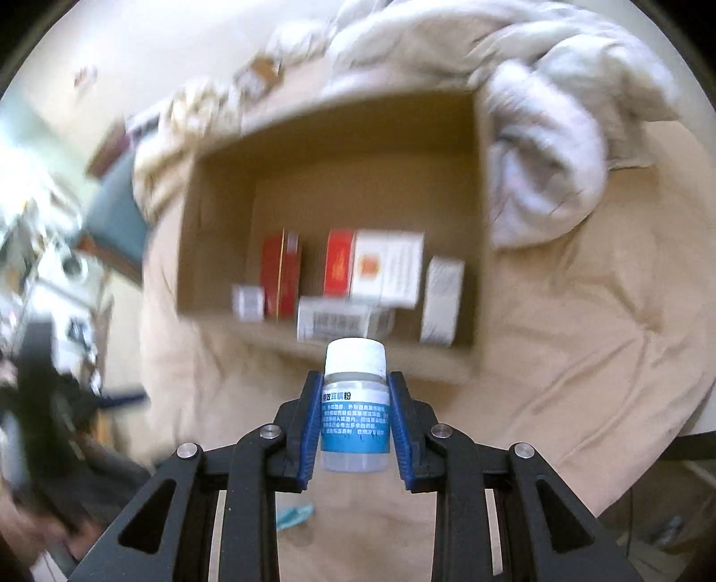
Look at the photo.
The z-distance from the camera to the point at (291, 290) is 9.9 in.
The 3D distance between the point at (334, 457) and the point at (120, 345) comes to 19.1 in.
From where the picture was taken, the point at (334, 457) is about 3.7 in away.
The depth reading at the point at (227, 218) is 10.3 in.
